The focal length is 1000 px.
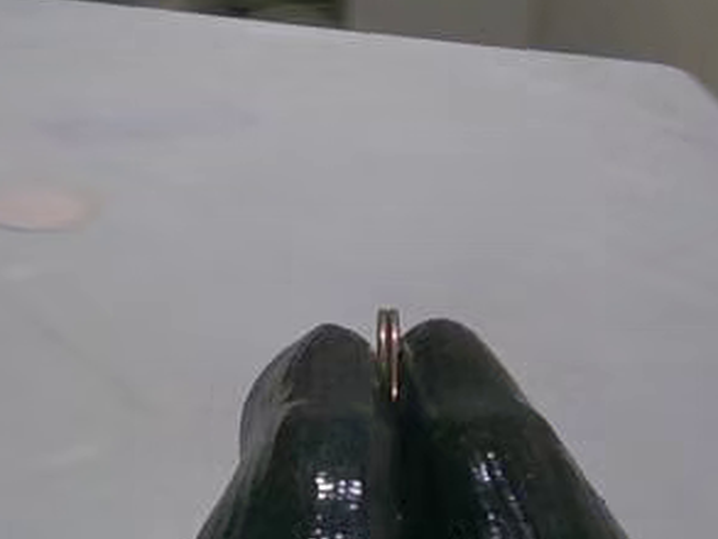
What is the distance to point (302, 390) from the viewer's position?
83 mm

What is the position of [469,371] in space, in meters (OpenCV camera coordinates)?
(0.009, 0.009, 0.087)

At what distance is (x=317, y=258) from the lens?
0.417 metres

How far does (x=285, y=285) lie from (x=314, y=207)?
83 mm

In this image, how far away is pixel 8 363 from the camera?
1.050ft

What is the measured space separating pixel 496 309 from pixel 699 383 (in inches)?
3.11

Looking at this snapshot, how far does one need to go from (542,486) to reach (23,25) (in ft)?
2.809

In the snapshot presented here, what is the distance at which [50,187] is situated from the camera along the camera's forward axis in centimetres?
45.1

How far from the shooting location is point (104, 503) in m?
0.264

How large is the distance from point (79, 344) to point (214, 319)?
5.0 cm

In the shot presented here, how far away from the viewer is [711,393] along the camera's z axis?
356 millimetres

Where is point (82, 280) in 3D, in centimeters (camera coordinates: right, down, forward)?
(-10.6, 0.4, 37.6)

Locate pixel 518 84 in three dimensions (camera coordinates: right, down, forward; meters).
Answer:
(0.129, -0.150, 0.838)

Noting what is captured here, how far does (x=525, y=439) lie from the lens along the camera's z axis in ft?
0.241

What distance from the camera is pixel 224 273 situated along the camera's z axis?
0.394m

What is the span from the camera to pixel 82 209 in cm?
43.3
